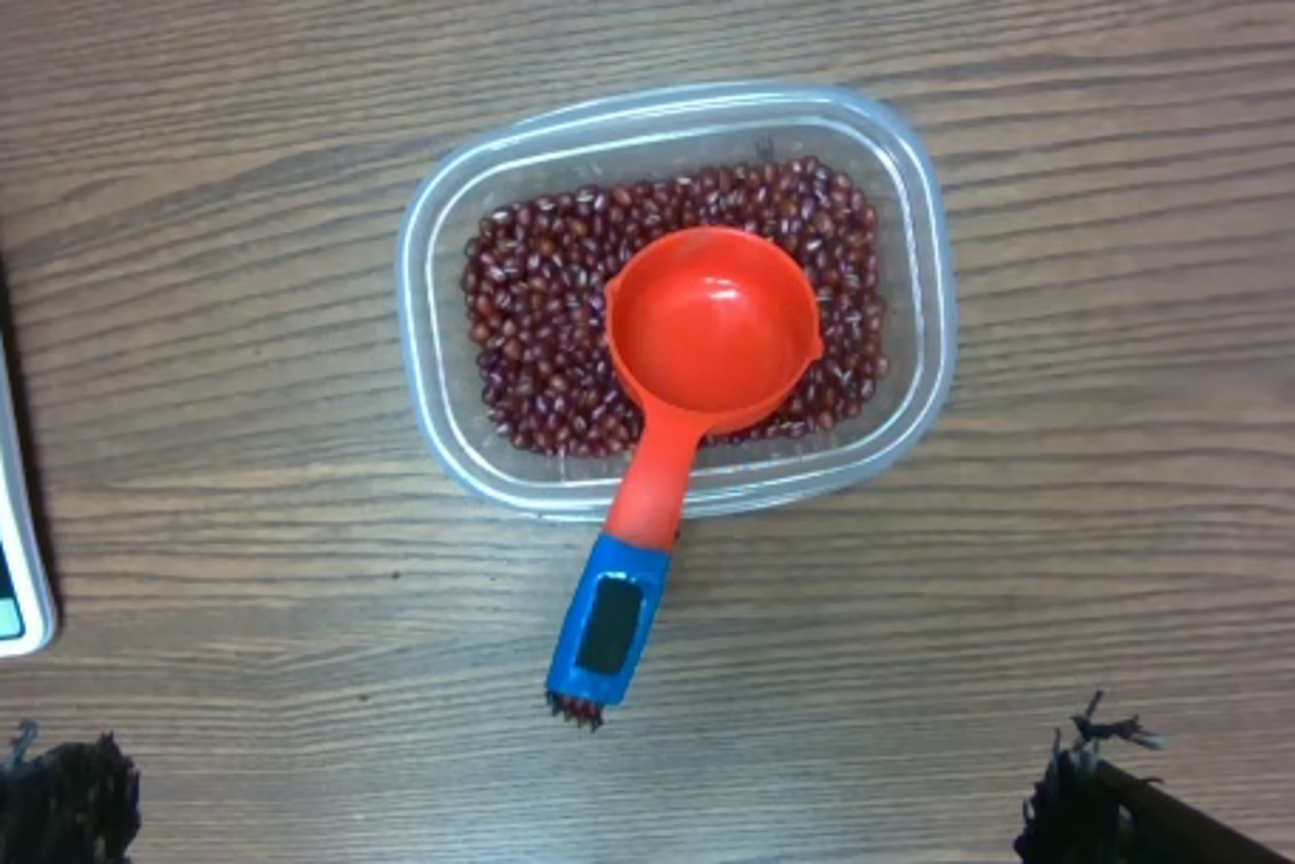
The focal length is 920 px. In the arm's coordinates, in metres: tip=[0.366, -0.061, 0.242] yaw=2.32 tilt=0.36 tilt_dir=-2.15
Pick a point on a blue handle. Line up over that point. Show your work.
Blue handle: pixel (607, 627)
Spot straight below the gripper: (646, 535)
Error right in the picture ≈ -0.010 m
Error up in the picture ≈ -0.024 m
Picture right, in the arm's axes = (cos(yaw), sin(yaw)) = (cos(2.32), sin(2.32)) = (-0.681, 0.732)
Picture up, in the arm's axes = (-sin(yaw), cos(yaw)) = (-0.732, -0.681)
Move = error right × picture right + error up × picture up = -0.010 × (-0.681, 0.732) + (-0.024) × (-0.732, -0.681) = (0.024, 0.009) m
New position = tip + move = (0.366, -0.061) + (0.024, 0.009) = (0.390, -0.052) m
Distance to move = √(0.024² + 0.009²) = 0.026 m
Already lined up (within 0.02 m)? 0.026 ≥ 0.02, so no
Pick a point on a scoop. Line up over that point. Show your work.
Scoop: pixel (715, 307)
Spot straight below the gripper: (646, 535)
Error right in the picture ≈ 0.020 m
Error up in the picture ≈ 0.067 m
Picture right, in the arm's axes = (cos(yaw), sin(yaw)) = (cos(2.32), sin(2.32)) = (-0.681, 0.732)
Picture up, in the arm's axes = (-sin(yaw), cos(yaw)) = (-0.732, -0.681)
Move = error right × picture right + error up × picture up = 0.020 × (-0.681, 0.732) + 0.067 × (-0.732, -0.681) = (-0.063, -0.031) m
New position = tip + move = (0.366, -0.061) + (-0.063, -0.031) = (0.303, -0.092) m
Distance to move = √((-0.063)² + (-0.031)²) = 0.070 m
Already lined up (within 0.02 m)? 0.070 ≥ 0.02, so no
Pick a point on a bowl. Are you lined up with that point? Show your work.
Bowl: pixel (658, 134)
Spot straight below the gripper: (646, 535)
Error right in the picture ≈ 0.002 m
Error up in the picture ≈ 0.115 m
Picture right, in the arm's axes = (cos(yaw), sin(yaw)) = (cos(2.32), sin(2.32)) = (-0.681, 0.732)
Picture up, in the arm's axes = (-sin(yaw), cos(yaw)) = (-0.732, -0.681)
Move = error right × picture right + error up × picture up = 0.002 × (-0.681, 0.732) + 0.115 × (-0.732, -0.681) = (-0.086, -0.077) m
New position = tip + move = (0.366, -0.061) + (-0.086, -0.077) = (0.280, -0.138) m
Distance to move = √((-0.086)² + (-0.077)²) = 0.115 m
Lined up (within 0.02 m)? 0.115 ≥ 0.02, so no
